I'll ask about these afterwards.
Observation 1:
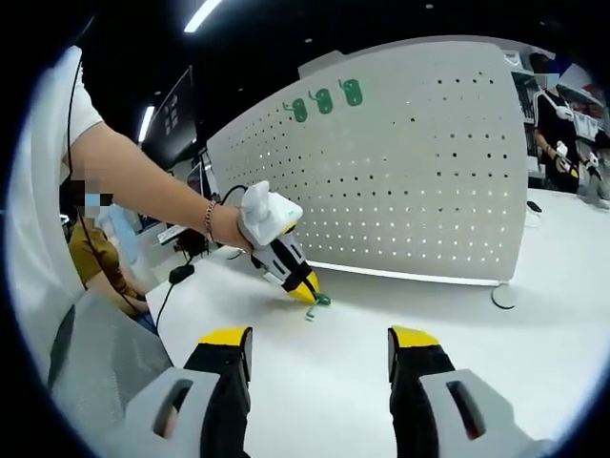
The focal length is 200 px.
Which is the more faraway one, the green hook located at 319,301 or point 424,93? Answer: The green hook located at 319,301
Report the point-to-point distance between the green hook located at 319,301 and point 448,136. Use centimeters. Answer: 31.6 cm
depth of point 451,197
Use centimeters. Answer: 23.2 cm
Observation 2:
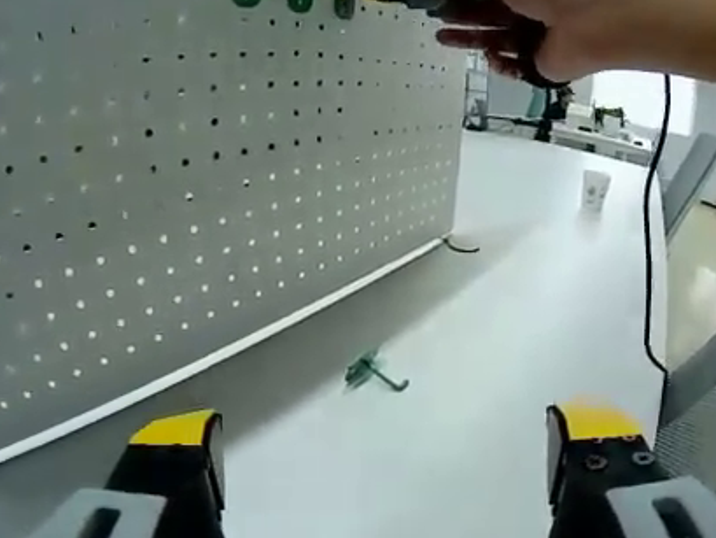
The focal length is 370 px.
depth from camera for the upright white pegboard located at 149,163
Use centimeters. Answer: 21.8 cm
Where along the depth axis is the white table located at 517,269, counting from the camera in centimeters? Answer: 48.2 cm
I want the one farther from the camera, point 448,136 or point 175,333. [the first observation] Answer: Point 175,333
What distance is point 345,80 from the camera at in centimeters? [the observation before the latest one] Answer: 23.9 cm
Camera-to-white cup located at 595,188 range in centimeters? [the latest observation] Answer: 71.4 cm
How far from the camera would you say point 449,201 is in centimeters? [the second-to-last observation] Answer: 23.7 cm
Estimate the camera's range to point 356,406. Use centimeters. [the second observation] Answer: 28.0 cm
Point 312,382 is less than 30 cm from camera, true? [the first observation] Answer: Yes
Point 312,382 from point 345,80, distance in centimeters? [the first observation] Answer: 41.1 cm
